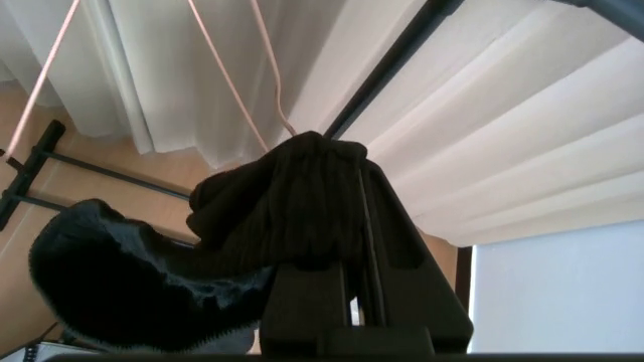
1. Depth comparison between the spot at (x=61, y=61) and the spot at (x=489, y=193): which is farther?
spot at (x=489, y=193)
2. Depth comparison between the spot at (x=94, y=157) and the spot at (x=524, y=112): which is farther?
spot at (x=94, y=157)
3. Depth comparison between the spot at (x=205, y=71) and the spot at (x=193, y=179): which is farther?
spot at (x=193, y=179)
4. Can you tell how far the spot at (x=515, y=305) is from the camera? In centimetres, please.
120.0
5. Kindly provide the distance between the spot at (x=205, y=71) and the spot at (x=524, y=112). In centimetres, please.
71.3
6. Now find how far the spot at (x=193, y=179) is from the spot at (x=61, y=61). In centimetres, please.
55.5
